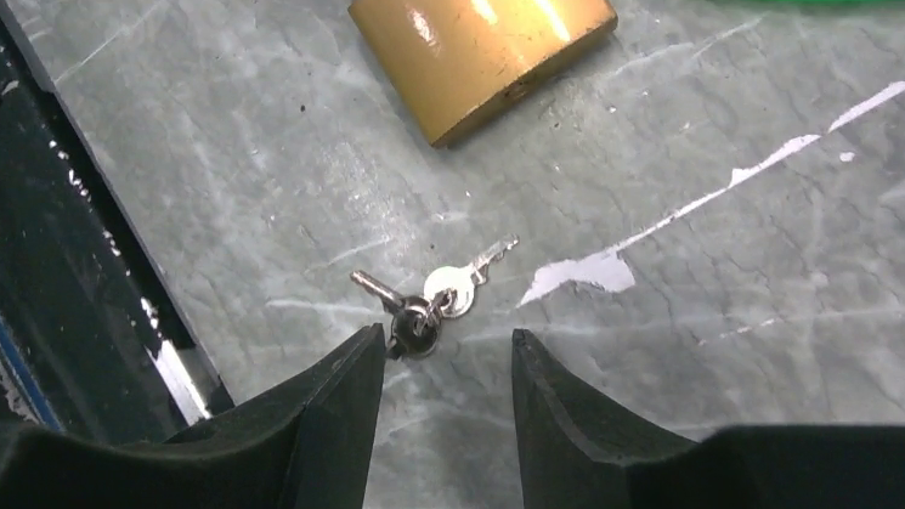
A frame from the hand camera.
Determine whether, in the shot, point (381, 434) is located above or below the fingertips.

Below.

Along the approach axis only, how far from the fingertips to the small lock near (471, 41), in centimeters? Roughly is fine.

Approx. 5 centimeters.

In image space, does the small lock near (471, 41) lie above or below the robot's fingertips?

Above.

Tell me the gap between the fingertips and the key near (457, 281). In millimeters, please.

Approx. 18 millimeters.

